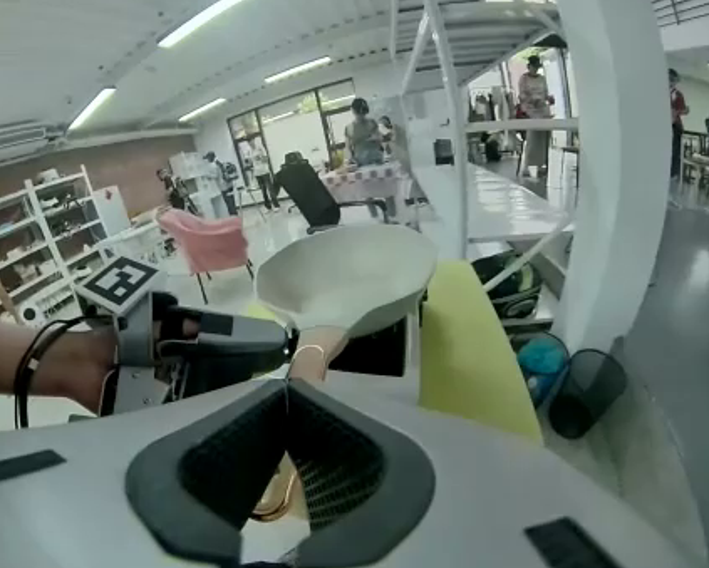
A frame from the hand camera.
### Guess how far the pan at (x=347, y=280) is from the lens. Round it. Tell me briefly.
Roughly 0.5 m.

### what is the distance from camera to pixel (x=170, y=94) minus the distance to pixel (x=376, y=268)
Round it. Tell me briefly.
I'd say 2.6 m.

### How far does the camera sit from pixel (x=471, y=232)? Round it. Tell me briefly.
Looks like 1.0 m.

### How far into the scene is pixel (x=131, y=94), counting from the camera? Round it. Tell me briefly.
It's 2.4 m away.

### Say which is nearer to the lens: pixel (x=279, y=270) or pixel (x=337, y=77). Tell me briefly.
Pixel (x=279, y=270), it seems.

### Pixel (x=354, y=180) is how far from the camera? Round it. Tell me briefly.
Maybe 2.3 m.

### how far between pixel (x=376, y=268) and pixel (x=279, y=270)
Round it. Tell me briefly.
Somewhere around 0.2 m.

